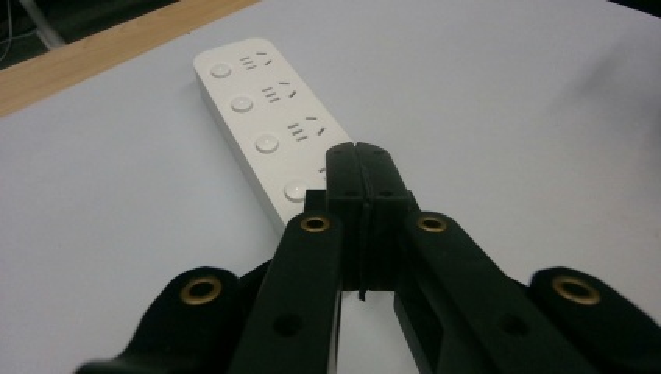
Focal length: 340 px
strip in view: Yep.
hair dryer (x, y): Can't see any hair dryer.
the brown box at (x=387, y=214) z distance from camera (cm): No brown box in this image.
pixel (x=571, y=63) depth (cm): 34
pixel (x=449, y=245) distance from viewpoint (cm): 7
